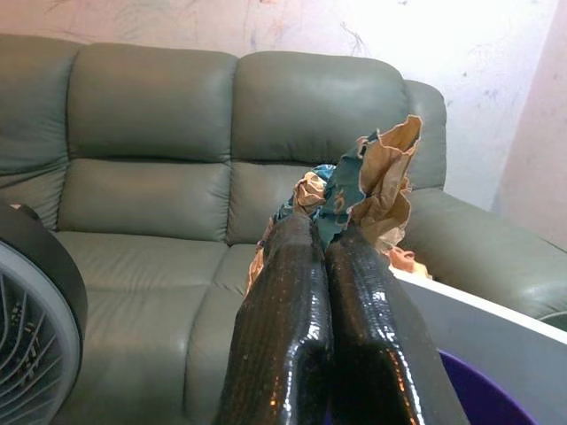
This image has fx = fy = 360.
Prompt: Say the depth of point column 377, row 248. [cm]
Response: about 11.5 centimeters

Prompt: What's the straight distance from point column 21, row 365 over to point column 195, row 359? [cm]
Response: about 36.0 centimeters

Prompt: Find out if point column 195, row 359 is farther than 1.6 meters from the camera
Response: no

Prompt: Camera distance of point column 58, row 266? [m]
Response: about 0.327 meters

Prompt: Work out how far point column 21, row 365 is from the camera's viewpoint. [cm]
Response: about 31.2 centimeters

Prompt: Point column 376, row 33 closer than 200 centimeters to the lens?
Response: yes

